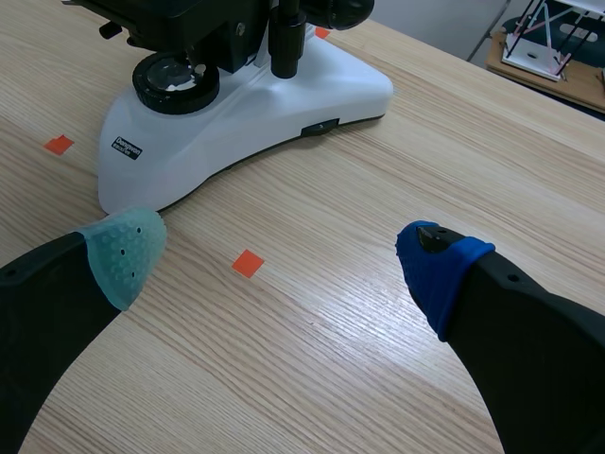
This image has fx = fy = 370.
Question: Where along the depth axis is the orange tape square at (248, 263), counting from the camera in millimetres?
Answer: About 309 millimetres

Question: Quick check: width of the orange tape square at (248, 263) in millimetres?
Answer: About 19 millimetres

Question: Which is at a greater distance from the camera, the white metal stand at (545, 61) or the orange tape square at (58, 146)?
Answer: The white metal stand

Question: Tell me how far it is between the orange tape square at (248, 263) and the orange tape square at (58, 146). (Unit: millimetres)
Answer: About 216 millimetres

